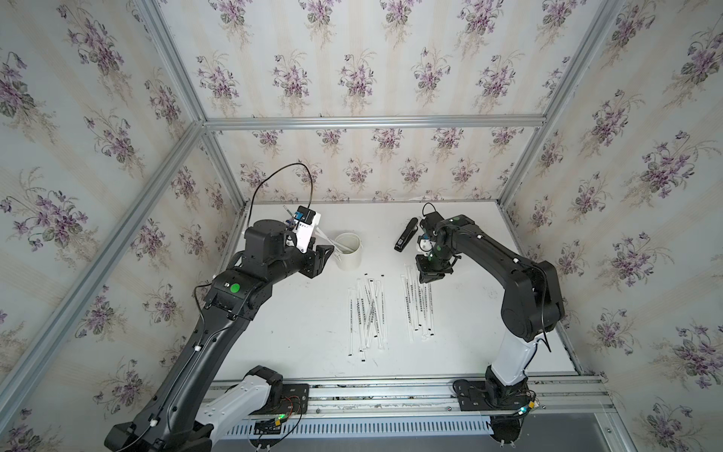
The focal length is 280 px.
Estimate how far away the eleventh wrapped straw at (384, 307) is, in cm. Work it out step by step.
Physical span ≈ 22.3 cm
Edges: (381, 274), (386, 340)
Span in the image = √((386 - 381)² + (340 - 274)²) = 66 px
Distance from the camera = focal length × physical span / span in the image = 280 × 22.3 / 66 = 94.6 cm
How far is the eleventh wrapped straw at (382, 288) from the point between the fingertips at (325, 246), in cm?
35.9
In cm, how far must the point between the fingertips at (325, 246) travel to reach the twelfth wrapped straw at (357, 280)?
34.4
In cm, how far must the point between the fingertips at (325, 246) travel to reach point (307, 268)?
10.1
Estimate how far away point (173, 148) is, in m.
0.831
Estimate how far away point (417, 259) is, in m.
0.811
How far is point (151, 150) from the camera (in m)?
0.759
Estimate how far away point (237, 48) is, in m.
0.809
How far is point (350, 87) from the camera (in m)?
0.909
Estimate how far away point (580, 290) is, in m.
0.860
